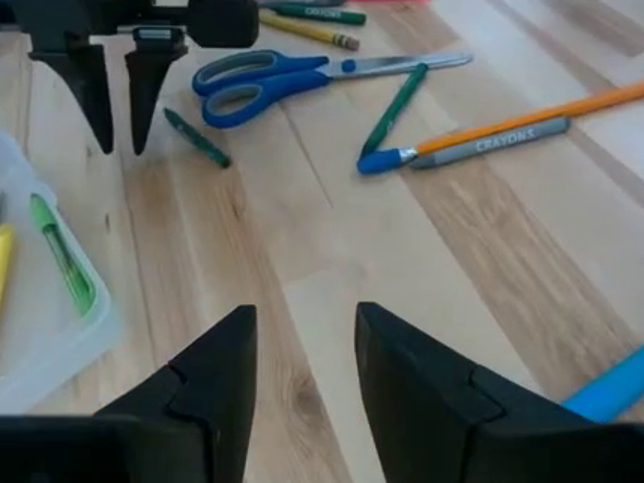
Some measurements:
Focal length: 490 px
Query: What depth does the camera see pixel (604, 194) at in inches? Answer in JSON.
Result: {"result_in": 10.3}
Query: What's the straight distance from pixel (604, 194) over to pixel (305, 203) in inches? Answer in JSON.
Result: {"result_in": 6.1}
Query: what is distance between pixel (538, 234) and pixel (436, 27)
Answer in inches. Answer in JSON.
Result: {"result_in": 7.4}
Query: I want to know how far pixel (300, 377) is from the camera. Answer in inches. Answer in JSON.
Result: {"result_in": 9.1}
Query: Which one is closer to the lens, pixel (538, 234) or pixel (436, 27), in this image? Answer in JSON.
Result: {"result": "pixel (538, 234)"}
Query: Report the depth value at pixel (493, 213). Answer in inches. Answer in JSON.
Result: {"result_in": 10.4}
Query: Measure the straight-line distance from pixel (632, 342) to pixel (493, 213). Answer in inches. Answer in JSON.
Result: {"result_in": 3.3}
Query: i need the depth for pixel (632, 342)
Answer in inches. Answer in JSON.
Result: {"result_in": 8.6}
